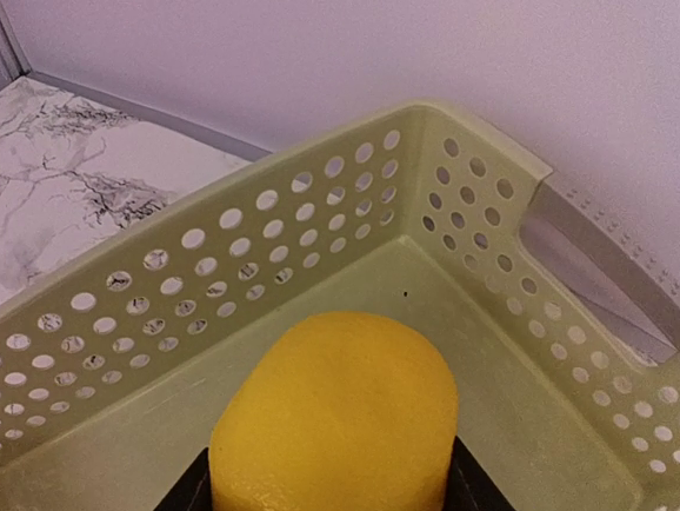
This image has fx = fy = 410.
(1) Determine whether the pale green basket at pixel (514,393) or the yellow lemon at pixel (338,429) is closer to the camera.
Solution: The yellow lemon.
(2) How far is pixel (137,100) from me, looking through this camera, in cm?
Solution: ~32 cm.
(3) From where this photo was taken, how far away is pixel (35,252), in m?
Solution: ~0.22 m.
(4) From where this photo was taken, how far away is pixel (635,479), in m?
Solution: ~0.13 m.
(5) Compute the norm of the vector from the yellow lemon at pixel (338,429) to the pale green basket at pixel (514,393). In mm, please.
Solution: ~124 mm.
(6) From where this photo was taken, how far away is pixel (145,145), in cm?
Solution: ~28 cm.
